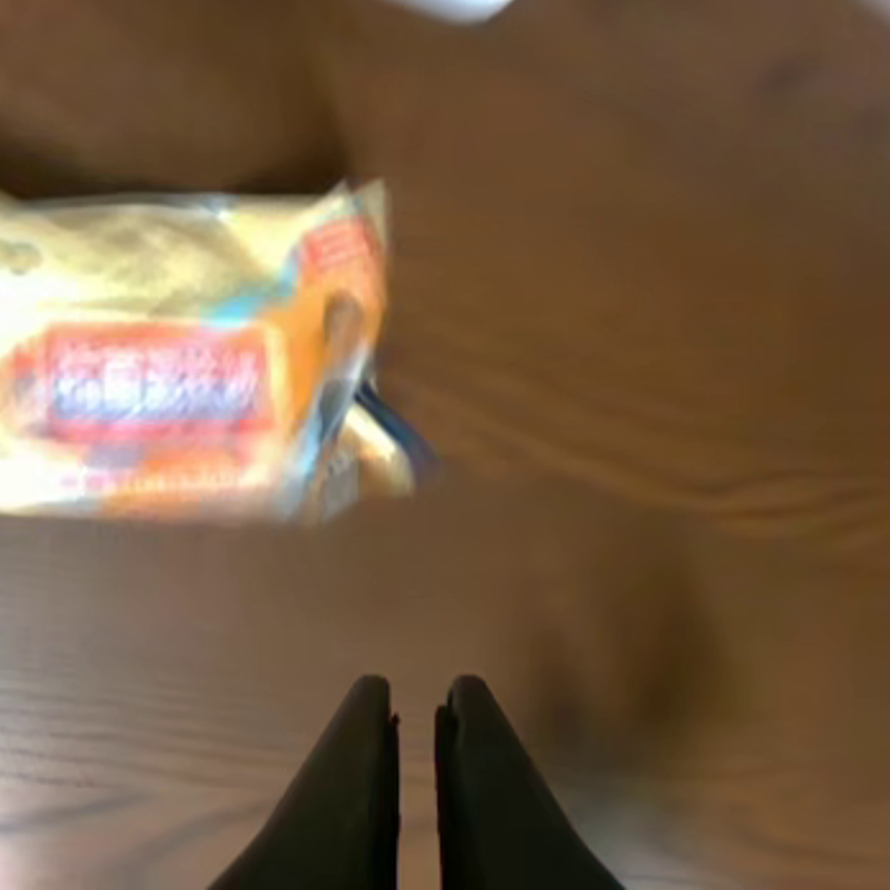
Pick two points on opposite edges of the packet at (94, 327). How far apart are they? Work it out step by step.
Actual span ≈ 12.1 cm
Opposite edges: (93, 200), (96, 514)
Span in the image = √((96 − 93)² + (514 − 200)²) = 314 px
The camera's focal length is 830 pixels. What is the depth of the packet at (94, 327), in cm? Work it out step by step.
Distance from the camera = focal length × actual span / span in the image = 830 × 12.1 / 314 = 32.0 cm
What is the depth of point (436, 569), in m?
0.43
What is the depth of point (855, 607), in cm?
60.2
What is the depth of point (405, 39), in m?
0.38
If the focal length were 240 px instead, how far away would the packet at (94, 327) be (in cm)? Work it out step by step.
Distance from the camera = focal length × actual span / span in the image = 240 × 12.1 / 314 = 9.2 cm
